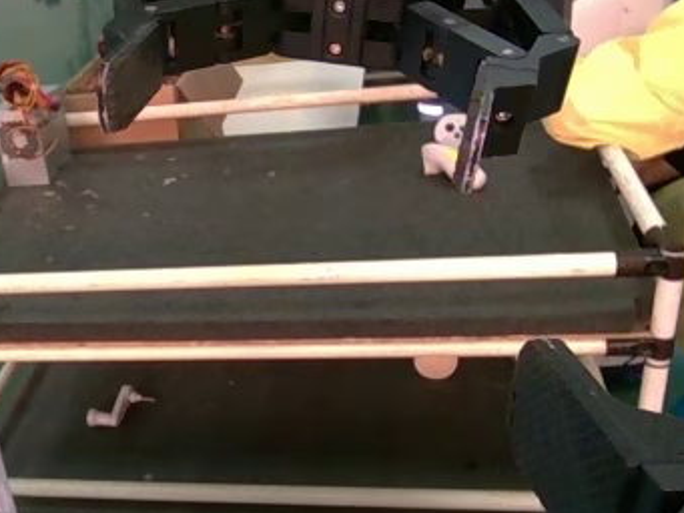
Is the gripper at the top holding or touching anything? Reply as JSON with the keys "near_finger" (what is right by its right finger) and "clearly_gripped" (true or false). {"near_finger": "small white figure with a skull-like face", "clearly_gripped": false}
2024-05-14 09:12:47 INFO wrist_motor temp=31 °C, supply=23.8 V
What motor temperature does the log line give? 31 °C
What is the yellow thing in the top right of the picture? Crumpled yellow cloth or plastic
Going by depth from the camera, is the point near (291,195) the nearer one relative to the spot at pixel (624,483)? No
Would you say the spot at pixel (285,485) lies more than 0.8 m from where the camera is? Yes
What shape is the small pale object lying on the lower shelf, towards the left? It is a bent, crank-like shape with a thicker end at the lower left and a thin tip pointing right.
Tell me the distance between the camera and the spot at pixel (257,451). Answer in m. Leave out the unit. 1.44
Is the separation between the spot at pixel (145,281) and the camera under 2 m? Yes
